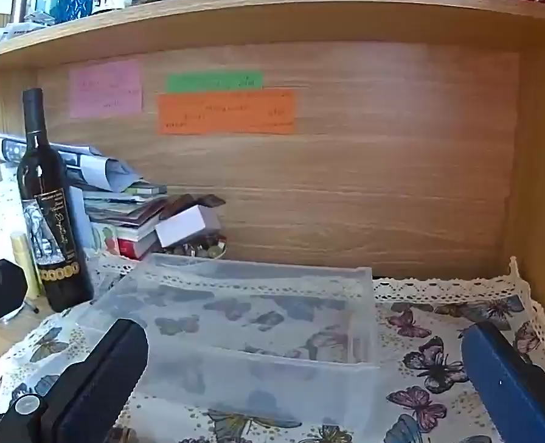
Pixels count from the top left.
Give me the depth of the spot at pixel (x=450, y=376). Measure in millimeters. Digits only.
312

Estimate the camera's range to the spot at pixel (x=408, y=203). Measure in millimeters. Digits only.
502

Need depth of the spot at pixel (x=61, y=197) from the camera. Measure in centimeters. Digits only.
41.5

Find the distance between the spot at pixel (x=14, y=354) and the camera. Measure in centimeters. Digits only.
33.4

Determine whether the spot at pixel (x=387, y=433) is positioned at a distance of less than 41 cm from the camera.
Yes

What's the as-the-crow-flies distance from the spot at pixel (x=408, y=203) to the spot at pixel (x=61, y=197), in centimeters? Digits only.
46.2

